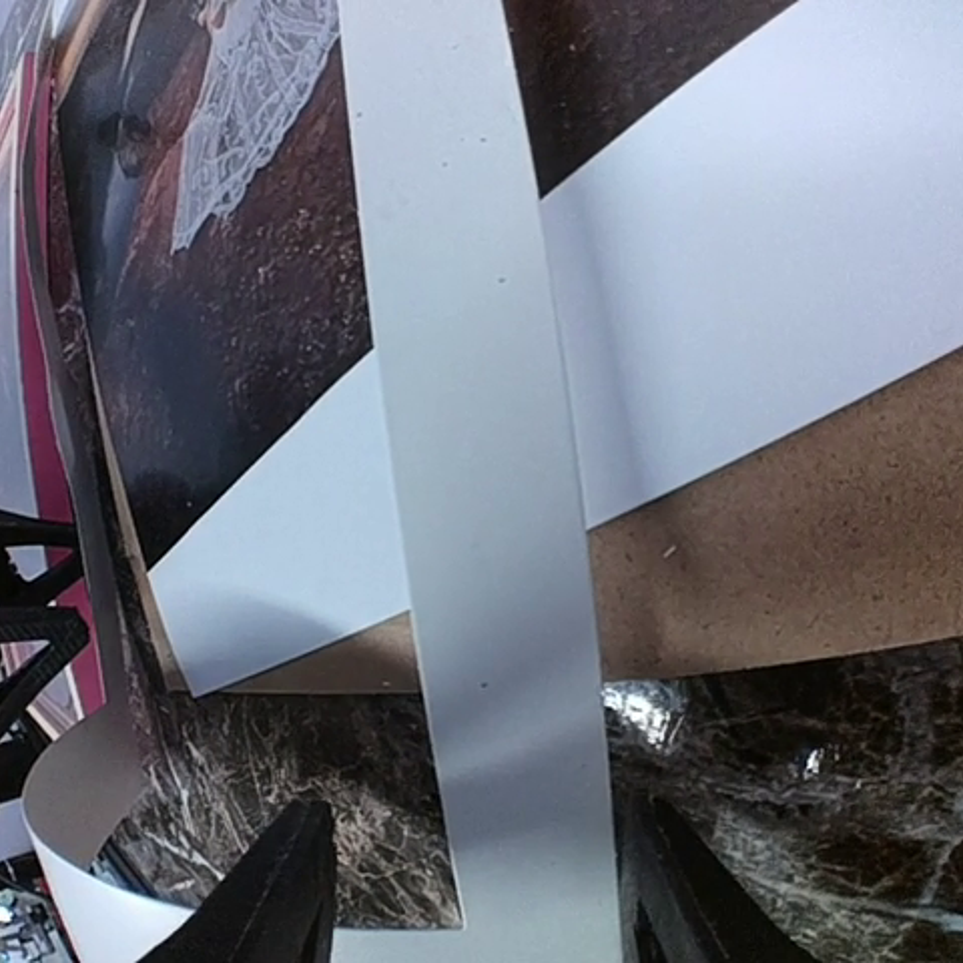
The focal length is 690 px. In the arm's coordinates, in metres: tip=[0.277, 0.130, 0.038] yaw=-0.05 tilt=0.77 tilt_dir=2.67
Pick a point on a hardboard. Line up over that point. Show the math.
Hardboard: pixel (959, 502)
Going straight down, the gripper lands at: (507, 810)
Offset right in the image ≈ 0.055 m
Offset up in the image ≈ 0.053 m
Image right, in the arm's axes = (cos(yaw), sin(yaw)) = (cos(-0.05), sin(-0.05)) = (0.999, -0.050)
Image up, in the arm's axes = (-sin(yaw), cos(yaw)) = (0.050, 0.999)
Move = offset right · image right + offset up · image up = 0.055 · (0.999, -0.050) + 0.053 · (0.050, 0.999) = (0.058, 0.050) m
Goal = tip + move = (0.277, 0.130) + (0.058, 0.050) = (0.335, 0.180) m
Length of the move = √(0.058² + 0.050²) = 0.077 m
Already lined up (within 0.02 m)? 0.077 ≥ 0.02, so no
